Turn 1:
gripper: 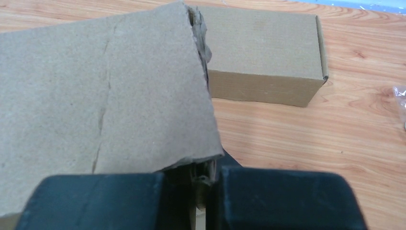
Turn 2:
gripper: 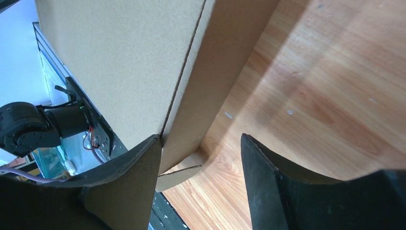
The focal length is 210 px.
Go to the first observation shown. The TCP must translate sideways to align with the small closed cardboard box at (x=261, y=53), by 3 inches right.
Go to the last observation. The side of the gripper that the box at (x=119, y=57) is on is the left.
